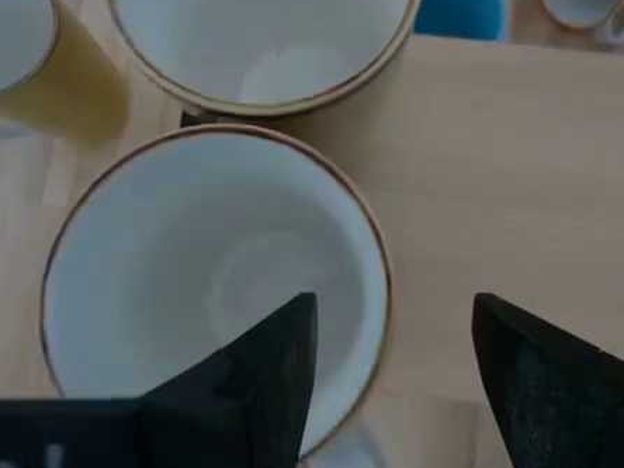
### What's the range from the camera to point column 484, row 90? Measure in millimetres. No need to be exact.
240 mm.

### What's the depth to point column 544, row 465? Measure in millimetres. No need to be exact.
71 mm.

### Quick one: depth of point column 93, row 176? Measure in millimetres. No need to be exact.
403 mm.

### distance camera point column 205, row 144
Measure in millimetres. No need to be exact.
131 mm.

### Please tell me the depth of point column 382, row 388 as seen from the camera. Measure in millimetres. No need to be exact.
227 mm.

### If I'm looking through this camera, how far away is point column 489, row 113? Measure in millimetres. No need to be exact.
239 mm.

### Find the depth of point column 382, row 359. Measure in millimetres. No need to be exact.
116 mm.

